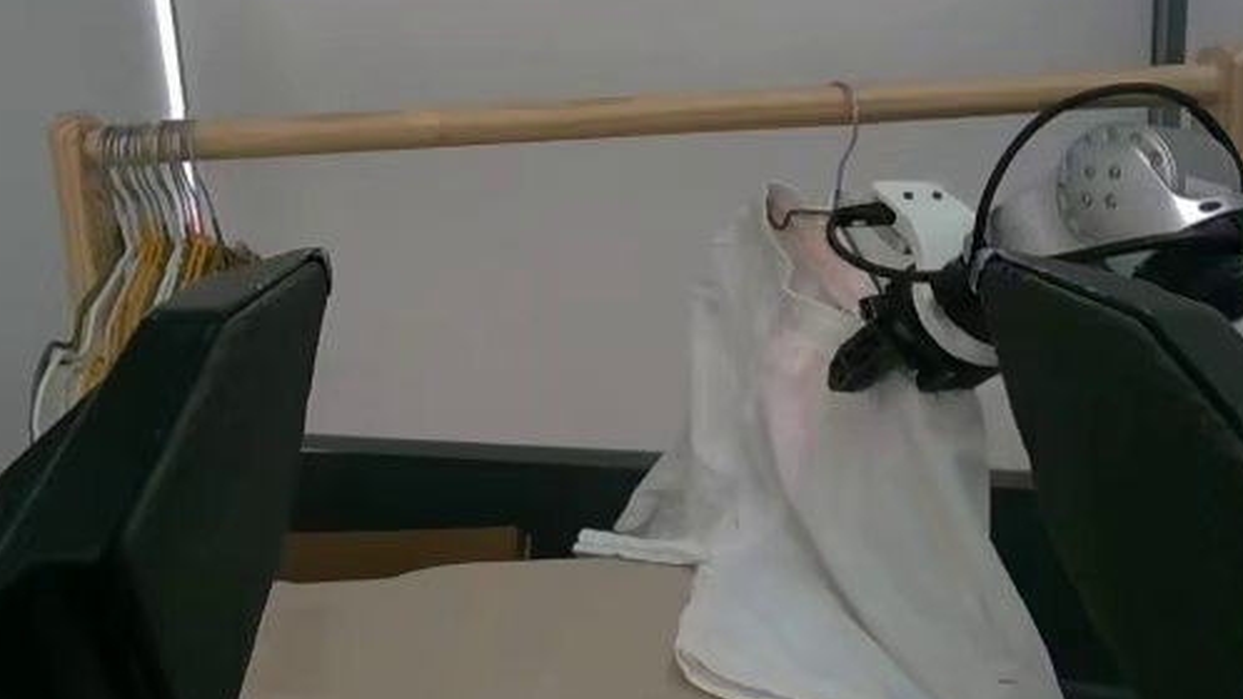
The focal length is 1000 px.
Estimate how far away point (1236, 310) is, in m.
0.349
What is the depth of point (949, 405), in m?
0.547
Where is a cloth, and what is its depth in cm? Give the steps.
Position in the image: (854, 605)
Edges: (698, 686), (982, 430)
Span in pixels = sqrt((982 - 698)**2 + (686 - 430)**2) = 382 px
Physical span ~ 21.4 cm
Distance from the camera = focal length * physical span / span in pixels = 1000 * 21.4 / 382 = 56.0 cm
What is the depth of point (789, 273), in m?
0.597
